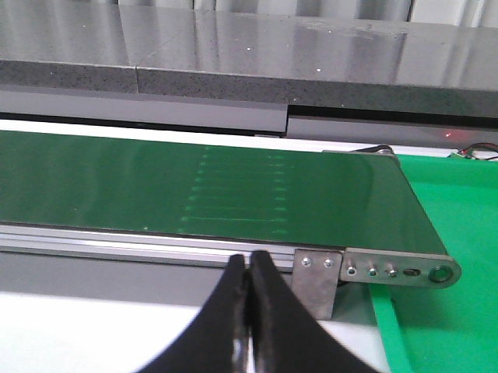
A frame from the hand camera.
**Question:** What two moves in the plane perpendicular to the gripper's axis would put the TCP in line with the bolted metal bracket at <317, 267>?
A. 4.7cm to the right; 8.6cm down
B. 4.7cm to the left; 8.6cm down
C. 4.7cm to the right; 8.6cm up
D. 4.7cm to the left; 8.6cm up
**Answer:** A.

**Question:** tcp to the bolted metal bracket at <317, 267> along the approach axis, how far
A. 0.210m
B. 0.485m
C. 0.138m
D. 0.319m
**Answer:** C.

